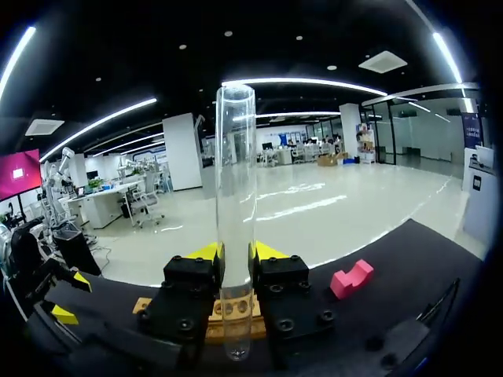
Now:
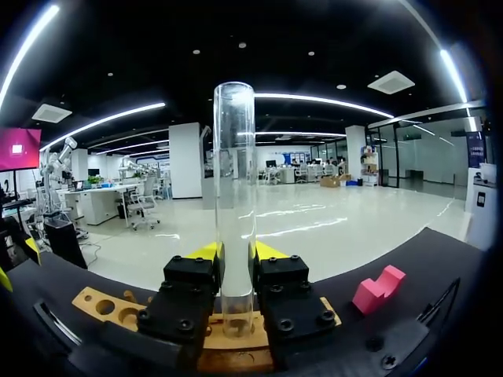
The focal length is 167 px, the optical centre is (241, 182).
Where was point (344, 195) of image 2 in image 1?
[342, 174]
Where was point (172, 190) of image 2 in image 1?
[172, 182]
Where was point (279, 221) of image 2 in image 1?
[279, 204]
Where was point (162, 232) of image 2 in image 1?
[167, 226]
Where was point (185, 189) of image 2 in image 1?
[185, 180]
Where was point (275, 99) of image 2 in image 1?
[266, 83]
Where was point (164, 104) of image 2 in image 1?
[156, 99]
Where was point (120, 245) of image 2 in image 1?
[129, 244]
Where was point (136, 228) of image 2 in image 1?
[142, 225]
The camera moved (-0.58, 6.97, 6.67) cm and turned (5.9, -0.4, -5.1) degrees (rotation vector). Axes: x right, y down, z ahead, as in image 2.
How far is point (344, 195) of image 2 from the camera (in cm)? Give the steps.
In image 1: (342, 174)
Lens distortion: too large to triangulate
Depth by eye ~ 393.6 cm
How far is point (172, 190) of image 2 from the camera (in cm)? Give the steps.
In image 1: (172, 182)
Lens distortion: small
With the camera's turn undone = (172, 182) rotated by (-5.9, 0.4, 5.1) degrees = (173, 193)
Parallax in y = 193 - 190 = 3 px, too small to triangulate
Depth by eye ~ 475.3 cm
